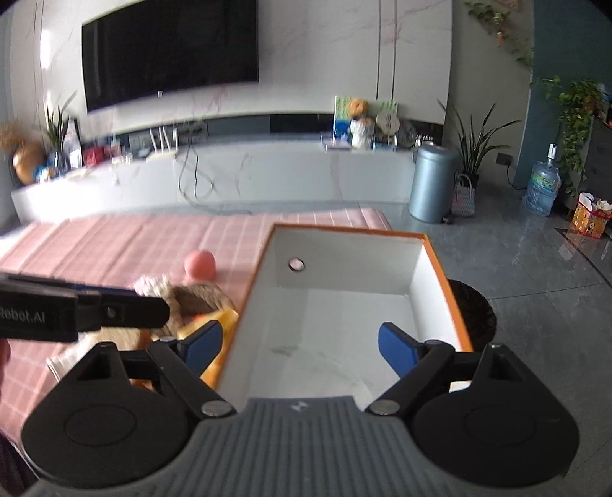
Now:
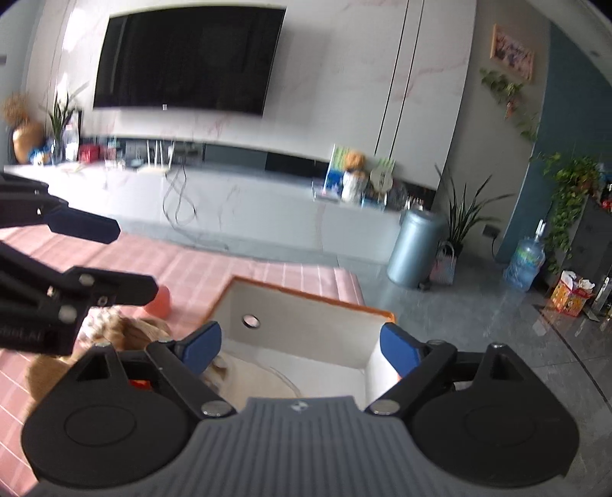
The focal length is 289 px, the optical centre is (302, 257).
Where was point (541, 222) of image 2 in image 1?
[552, 145]
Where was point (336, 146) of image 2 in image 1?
[337, 97]
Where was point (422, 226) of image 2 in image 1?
[436, 161]
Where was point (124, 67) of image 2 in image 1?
[109, 66]
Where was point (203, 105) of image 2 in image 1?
[198, 83]
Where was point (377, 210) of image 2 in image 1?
[389, 152]
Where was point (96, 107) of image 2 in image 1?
[90, 111]
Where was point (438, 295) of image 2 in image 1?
[463, 227]
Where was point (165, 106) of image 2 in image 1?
[160, 93]
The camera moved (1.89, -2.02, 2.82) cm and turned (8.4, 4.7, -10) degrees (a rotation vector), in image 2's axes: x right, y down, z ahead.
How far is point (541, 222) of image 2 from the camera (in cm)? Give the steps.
Same point in image 1: (552, 145)
Lens distortion: too large to triangulate
Estimated depth ≈ 160.1 cm
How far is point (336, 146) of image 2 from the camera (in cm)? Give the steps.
Same point in image 1: (337, 97)
Lens distortion: too large to triangulate
Estimated depth ≈ 161.8 cm
